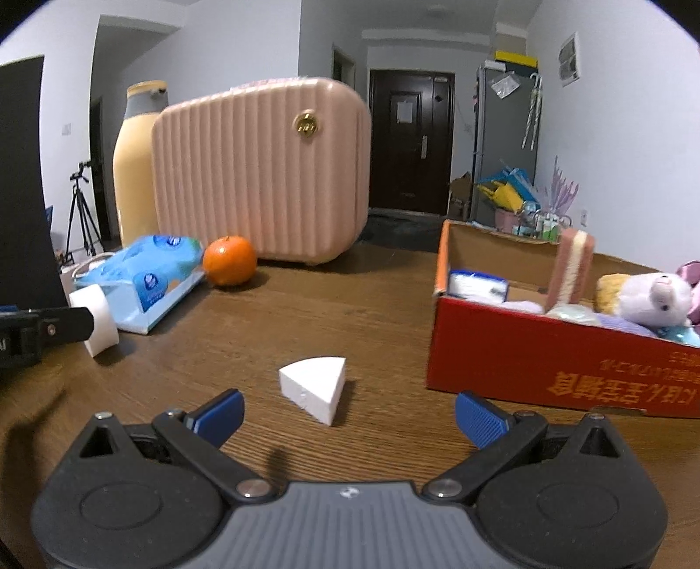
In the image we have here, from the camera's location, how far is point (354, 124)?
0.34 m

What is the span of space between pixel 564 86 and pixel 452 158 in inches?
108.02

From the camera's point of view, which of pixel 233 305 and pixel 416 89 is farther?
pixel 416 89

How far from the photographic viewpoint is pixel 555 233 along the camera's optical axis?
157.1 cm

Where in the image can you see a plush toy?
(656, 298)

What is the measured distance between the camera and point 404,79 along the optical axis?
12.180ft

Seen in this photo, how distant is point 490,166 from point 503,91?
74.2 centimetres

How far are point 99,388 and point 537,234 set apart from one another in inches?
80.69

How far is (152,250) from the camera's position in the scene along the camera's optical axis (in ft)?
0.99

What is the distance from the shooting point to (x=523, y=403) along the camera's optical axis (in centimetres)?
20.4

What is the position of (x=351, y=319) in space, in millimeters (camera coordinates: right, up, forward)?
(0, -3, 308)

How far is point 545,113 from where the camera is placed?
1.96 meters

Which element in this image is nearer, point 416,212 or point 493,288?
point 493,288

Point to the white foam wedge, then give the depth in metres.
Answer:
[316,385], 0.191 metres

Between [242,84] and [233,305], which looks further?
[242,84]

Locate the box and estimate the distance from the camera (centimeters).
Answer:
[525, 350], 18.2 centimeters

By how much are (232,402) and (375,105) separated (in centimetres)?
500.5

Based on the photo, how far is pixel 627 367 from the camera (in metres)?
0.16

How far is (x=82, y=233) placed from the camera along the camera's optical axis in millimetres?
1714

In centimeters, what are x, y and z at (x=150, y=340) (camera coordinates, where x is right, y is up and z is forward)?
(-18.8, -2.3, 26.3)
